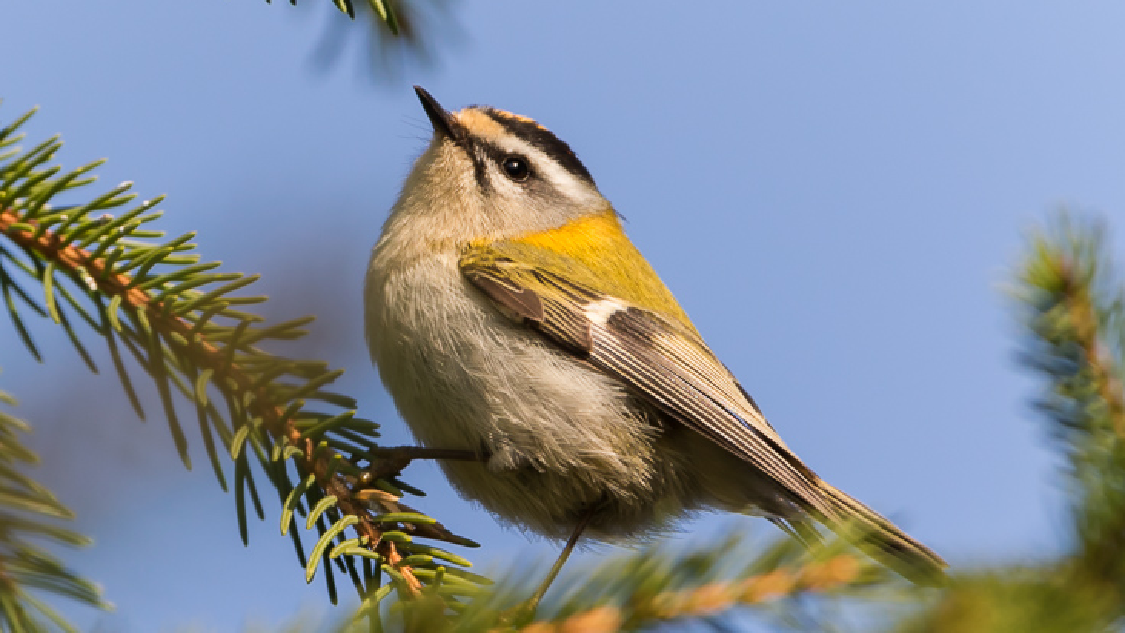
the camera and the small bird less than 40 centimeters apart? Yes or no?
Yes.
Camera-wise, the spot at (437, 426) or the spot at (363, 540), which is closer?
The spot at (363, 540).
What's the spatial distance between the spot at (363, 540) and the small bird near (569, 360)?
5.3 centimeters.
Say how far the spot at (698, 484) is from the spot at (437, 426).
3.4 centimeters.
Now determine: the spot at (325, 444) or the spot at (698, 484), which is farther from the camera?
The spot at (698, 484).
